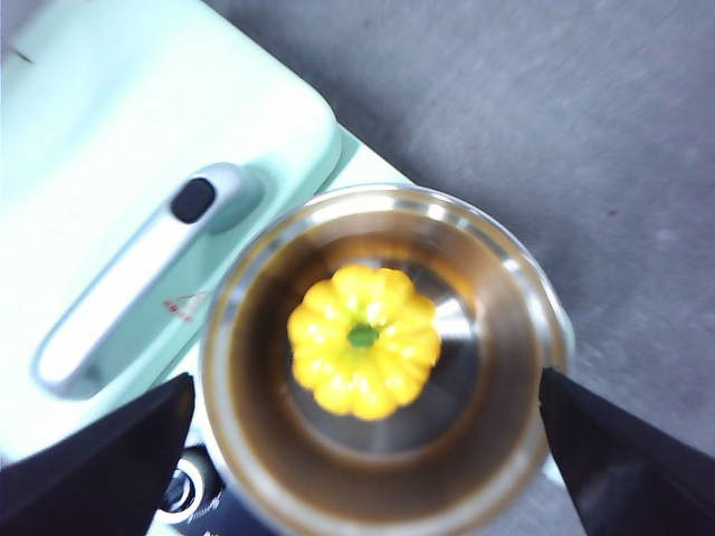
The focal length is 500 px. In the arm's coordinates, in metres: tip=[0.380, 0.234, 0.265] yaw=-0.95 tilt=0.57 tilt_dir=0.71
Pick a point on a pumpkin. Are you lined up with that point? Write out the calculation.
Pumpkin: at (363, 341)
Going straight down, the gripper lands at: (379, 378)
Gap right in the image ≈ -0.009 m
Gap up in the image ≈ 0.017 m
Image right, in the arm's axes = (cos(yaw), sin(yaw)) = (cos(-0.95), sin(-0.95)) = (0.582, -0.813)
Image up, in the arm's axes = (-sin(yaw), cos(yaw)) = (0.813, 0.582)
Move = gap right · image right + gap up · image up = -0.009 · (0.582, -0.813) + 0.017 · (0.813, 0.582) = (0.009, 0.017) m
Goal = tip + move = (0.380, 0.234) + (0.009, 0.017) = (0.389, 0.251) m
Length of the move = √(0.009² + 0.017²) = 0.019 m
Lined up (within 0.02 m)? 0.019 < 0.02, so yes
